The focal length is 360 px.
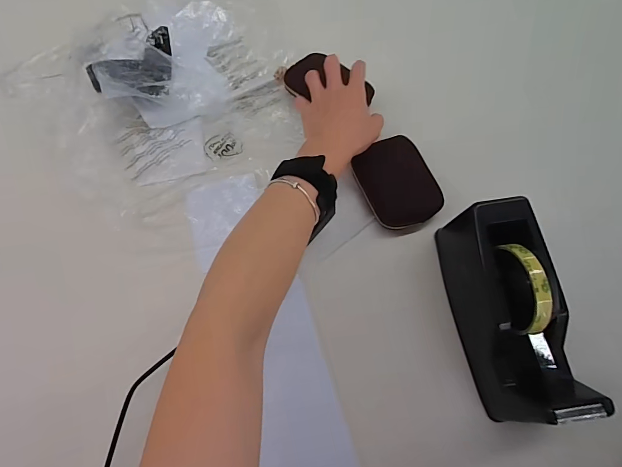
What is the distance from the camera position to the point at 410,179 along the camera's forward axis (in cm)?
42.0

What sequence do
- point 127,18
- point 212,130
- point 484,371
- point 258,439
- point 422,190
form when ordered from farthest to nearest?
point 127,18
point 212,130
point 422,190
point 484,371
point 258,439

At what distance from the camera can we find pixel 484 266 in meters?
0.333

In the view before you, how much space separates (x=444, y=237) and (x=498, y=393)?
6.42 inches

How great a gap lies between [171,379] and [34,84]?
1.665ft

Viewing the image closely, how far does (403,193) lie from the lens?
0.416 m

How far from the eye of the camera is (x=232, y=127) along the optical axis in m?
0.477

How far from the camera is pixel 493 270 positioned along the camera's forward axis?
1.080 ft

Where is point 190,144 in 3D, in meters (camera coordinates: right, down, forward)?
(-0.156, -0.115, 0.459)

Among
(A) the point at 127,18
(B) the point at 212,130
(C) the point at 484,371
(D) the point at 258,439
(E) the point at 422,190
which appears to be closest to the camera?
(D) the point at 258,439

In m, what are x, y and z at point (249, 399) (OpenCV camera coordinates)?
(-0.040, 0.107, 0.229)

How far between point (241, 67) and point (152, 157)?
186mm

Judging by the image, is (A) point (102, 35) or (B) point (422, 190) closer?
(B) point (422, 190)

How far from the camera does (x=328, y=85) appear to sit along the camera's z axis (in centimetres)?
40.6

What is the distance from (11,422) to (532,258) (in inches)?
26.80

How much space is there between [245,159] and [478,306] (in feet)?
1.043

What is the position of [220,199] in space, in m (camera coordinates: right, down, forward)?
(-0.112, -0.043, 0.441)

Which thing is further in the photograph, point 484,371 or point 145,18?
point 145,18

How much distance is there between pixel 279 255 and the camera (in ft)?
0.907

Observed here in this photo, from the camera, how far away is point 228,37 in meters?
0.534

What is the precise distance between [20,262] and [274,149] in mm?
433

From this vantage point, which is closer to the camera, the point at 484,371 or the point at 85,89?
the point at 484,371

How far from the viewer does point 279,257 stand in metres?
0.277
